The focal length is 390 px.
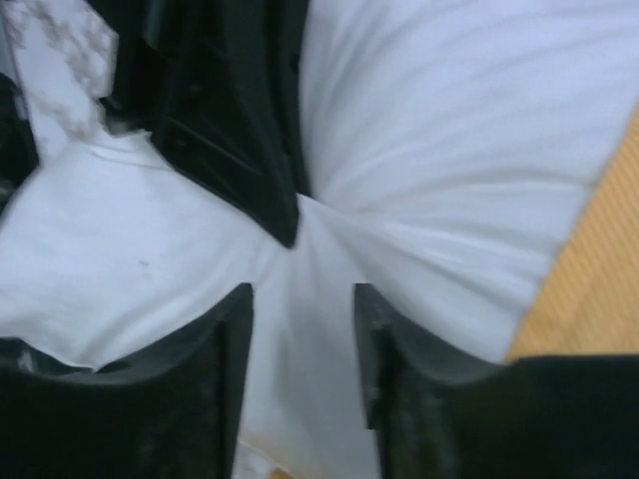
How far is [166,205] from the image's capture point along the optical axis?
0.199m

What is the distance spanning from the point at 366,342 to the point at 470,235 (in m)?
0.057

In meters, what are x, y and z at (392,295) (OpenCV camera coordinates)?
(0.028, 0.021, 0.153)

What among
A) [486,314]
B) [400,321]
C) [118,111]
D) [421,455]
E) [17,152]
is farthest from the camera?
[17,152]

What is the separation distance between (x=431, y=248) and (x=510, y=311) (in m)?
0.034

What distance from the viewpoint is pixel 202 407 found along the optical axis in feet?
0.272

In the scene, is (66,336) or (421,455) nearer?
(421,455)

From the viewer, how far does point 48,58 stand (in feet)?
1.760

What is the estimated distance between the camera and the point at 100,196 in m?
0.206

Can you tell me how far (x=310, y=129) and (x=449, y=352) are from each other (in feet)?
0.423

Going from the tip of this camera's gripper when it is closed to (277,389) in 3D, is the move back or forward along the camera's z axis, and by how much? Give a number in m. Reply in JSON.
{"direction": "forward", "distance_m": 0.033}

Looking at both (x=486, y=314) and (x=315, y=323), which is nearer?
(x=486, y=314)

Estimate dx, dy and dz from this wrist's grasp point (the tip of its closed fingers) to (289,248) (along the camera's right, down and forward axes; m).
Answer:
(-0.008, -0.015, 0.034)

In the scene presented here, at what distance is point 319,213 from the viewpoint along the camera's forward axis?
0.571 ft

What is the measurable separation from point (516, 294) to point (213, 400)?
102mm

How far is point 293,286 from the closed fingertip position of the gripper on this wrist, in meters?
0.032

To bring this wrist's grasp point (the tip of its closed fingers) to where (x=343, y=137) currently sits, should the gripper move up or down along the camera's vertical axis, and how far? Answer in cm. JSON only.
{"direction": "up", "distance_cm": 6.3}

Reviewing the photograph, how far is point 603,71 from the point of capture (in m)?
0.128

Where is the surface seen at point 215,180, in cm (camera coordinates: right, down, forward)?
(-5.0, -2.9, 18.5)

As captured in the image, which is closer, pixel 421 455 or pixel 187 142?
pixel 421 455

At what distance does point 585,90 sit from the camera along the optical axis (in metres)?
0.129

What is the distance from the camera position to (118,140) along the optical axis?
0.679 feet

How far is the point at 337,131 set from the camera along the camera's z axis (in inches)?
6.74

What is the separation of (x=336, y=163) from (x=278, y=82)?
1.62 inches

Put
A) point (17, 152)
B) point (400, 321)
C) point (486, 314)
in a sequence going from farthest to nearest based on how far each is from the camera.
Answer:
point (17, 152) > point (486, 314) > point (400, 321)

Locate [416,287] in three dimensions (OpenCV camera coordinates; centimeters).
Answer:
(3.6, 1.7, 14.8)
